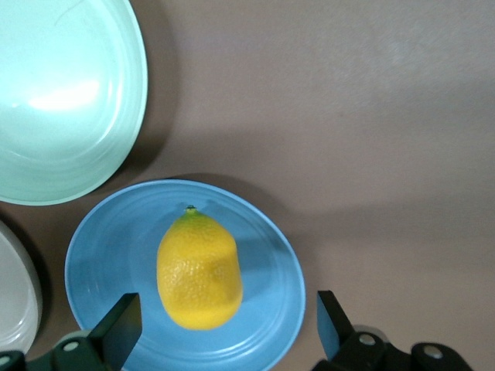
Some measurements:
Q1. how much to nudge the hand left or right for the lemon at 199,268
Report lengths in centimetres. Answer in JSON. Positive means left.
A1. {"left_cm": 2.0}

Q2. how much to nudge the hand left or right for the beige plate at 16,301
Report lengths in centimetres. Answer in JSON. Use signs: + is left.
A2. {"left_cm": 20.6}

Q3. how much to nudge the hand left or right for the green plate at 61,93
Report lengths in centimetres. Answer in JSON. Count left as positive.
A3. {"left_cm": 13.1}

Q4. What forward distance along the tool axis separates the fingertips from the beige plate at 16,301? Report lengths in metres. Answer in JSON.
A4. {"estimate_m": 0.109}

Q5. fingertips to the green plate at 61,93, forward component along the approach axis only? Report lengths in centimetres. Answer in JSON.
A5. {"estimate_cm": 7.7}

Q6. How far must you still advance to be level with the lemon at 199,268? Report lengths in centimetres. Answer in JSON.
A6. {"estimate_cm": 2.2}

